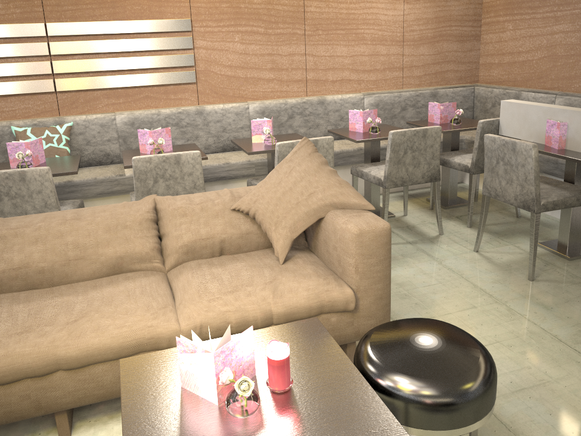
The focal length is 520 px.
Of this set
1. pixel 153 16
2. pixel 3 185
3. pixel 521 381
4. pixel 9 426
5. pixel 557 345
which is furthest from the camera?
pixel 153 16

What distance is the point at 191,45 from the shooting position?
13.5 feet

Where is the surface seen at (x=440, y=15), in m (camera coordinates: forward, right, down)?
(4.76, 1.40, -1.89)

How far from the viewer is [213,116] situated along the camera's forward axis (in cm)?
417

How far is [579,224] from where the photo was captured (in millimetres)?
3209

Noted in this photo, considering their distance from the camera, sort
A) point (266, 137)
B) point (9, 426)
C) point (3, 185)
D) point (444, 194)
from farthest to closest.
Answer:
point (444, 194) > point (266, 137) > point (3, 185) > point (9, 426)

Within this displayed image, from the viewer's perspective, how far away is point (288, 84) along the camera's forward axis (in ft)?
14.7

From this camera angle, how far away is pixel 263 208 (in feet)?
7.52

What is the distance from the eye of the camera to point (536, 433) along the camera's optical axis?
6.10ft

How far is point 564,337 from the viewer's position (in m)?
2.40

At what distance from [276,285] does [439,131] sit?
5.93ft

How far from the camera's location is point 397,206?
4.24 meters

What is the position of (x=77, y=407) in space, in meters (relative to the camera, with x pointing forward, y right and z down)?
(2.08, -0.83, 0.73)

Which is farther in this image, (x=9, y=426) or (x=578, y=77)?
(x=578, y=77)

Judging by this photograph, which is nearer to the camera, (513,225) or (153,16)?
(513,225)

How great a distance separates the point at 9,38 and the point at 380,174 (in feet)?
9.32

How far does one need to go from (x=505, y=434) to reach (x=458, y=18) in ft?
13.3

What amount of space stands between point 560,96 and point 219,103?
268 cm

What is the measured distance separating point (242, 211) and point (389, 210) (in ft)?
6.68

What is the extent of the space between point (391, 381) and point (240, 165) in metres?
2.71

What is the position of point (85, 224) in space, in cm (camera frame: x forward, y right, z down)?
(221, -87, 3)

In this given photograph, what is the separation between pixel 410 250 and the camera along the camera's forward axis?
339 cm
